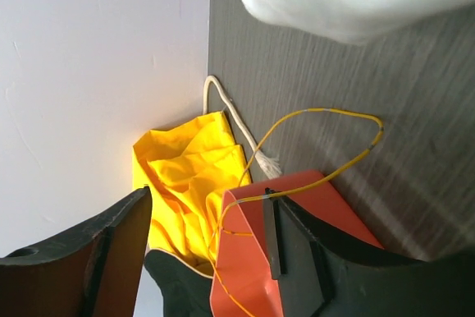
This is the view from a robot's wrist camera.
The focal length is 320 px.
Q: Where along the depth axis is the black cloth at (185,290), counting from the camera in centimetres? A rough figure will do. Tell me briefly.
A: Estimated at 43 cm.
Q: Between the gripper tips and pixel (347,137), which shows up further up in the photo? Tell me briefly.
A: In the photo, pixel (347,137) appears further up.
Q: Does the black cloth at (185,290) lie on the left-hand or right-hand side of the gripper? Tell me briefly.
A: Left, no doubt.
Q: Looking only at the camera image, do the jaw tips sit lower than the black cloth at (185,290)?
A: No.
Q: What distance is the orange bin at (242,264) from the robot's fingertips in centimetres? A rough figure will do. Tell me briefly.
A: It's 13 cm.
